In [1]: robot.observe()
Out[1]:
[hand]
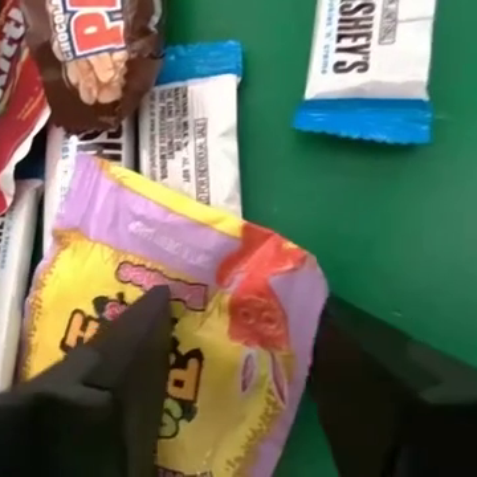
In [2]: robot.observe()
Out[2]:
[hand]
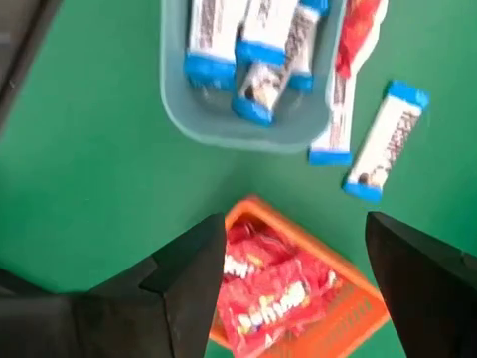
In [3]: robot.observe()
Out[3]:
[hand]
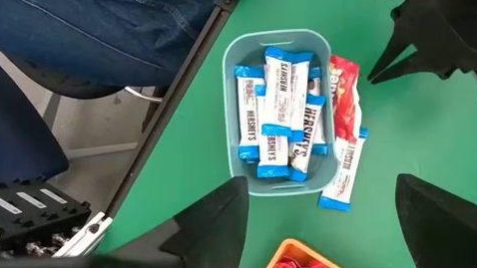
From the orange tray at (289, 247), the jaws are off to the right as seen in the photo.
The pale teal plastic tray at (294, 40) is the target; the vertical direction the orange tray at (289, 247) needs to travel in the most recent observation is up.
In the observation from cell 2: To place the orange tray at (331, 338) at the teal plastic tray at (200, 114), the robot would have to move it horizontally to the left in the image.
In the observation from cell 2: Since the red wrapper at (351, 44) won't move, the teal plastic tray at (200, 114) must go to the right in the image to meet it.
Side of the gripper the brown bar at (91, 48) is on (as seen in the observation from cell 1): left
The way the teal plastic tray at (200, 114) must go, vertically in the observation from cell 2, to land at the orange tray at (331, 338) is down.
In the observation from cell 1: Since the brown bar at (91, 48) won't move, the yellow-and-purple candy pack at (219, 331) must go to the left in the image to meet it.
